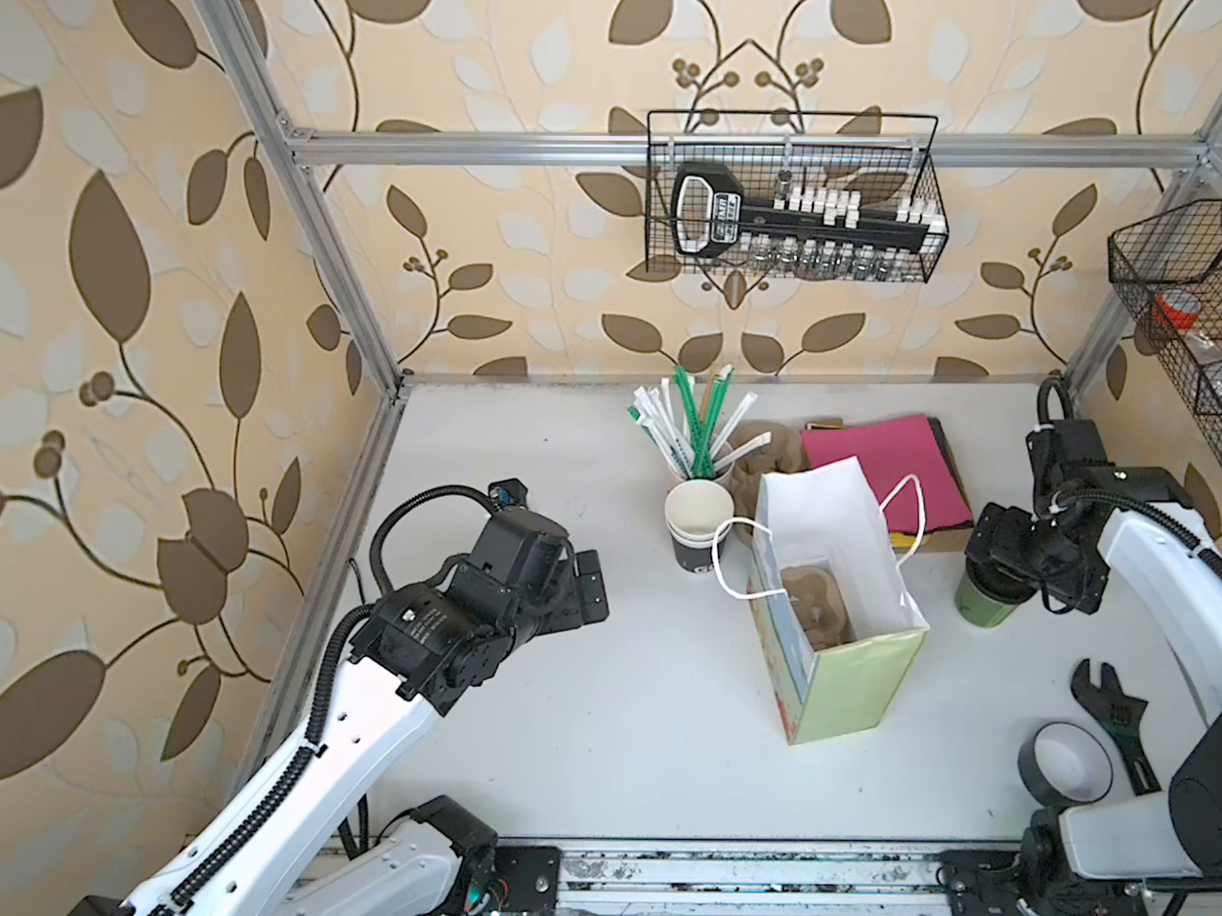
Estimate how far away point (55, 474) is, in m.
0.625
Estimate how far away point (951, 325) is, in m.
1.173
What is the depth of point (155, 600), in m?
0.748
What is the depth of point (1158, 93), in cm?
88.4
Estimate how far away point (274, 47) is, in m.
0.859
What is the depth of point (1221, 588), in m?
0.500
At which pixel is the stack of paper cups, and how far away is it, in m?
(695, 509), 0.917 m
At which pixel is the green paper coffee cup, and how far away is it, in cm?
(981, 608), 87.8 cm
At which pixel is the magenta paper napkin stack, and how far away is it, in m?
(908, 464), 1.054 m
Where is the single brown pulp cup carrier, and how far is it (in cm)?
(813, 592), 95.5 cm
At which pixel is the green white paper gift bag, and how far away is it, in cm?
(840, 631), 90.0 cm
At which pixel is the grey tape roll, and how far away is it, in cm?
(1060, 763), 83.6 cm
